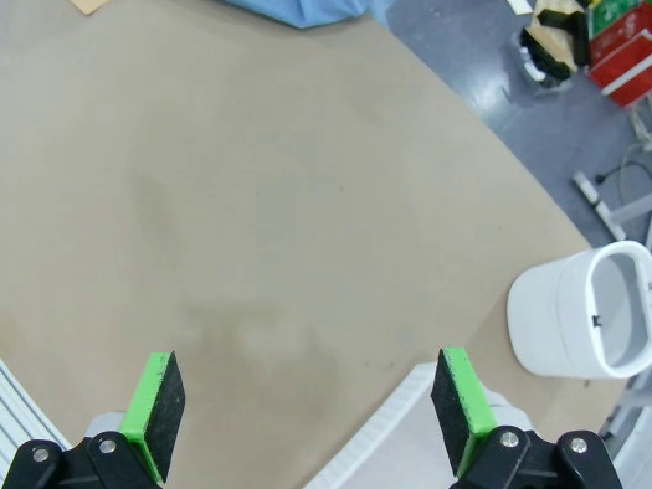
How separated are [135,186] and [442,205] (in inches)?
13.18

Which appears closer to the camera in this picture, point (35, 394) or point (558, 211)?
point (35, 394)

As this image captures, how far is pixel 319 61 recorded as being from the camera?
1.657 feet

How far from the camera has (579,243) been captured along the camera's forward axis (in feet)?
1.77

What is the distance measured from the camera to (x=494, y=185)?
524mm

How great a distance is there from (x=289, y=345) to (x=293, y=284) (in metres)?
0.06

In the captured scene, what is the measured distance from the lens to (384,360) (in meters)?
0.45

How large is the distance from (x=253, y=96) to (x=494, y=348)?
1.287 ft

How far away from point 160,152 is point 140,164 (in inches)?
0.97

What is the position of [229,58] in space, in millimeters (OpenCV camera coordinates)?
(-111, -213, 481)

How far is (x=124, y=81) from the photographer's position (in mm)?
448

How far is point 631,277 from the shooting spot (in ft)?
1.37

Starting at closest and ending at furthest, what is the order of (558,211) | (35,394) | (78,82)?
(35,394) < (78,82) < (558,211)

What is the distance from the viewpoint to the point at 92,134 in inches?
16.91

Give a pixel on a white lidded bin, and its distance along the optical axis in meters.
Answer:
(589,310), 0.364 meters

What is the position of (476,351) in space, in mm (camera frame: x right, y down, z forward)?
(168, 120, 476)

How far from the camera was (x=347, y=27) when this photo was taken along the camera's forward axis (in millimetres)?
524
